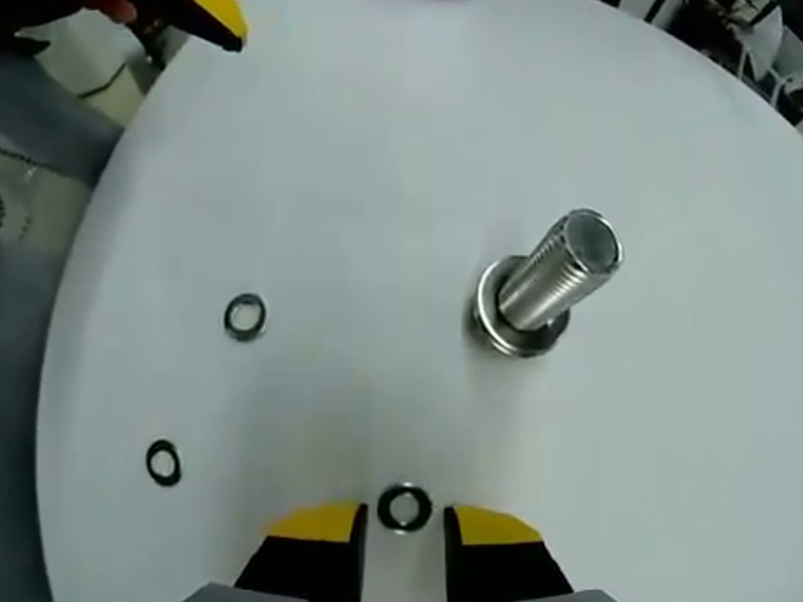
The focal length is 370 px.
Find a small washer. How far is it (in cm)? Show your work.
Pixel: (405, 506)
Opposite edges: (377, 508), (432, 508)
Span in the image = 432 − 377 = 55 px
True span ≈ 1.9 cm
Distance = focal length × true span / span in the image = 370 × 1.9 / 55 = 12.8 cm
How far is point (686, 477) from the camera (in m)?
0.125
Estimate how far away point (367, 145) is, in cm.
15.4
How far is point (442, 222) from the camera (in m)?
0.146
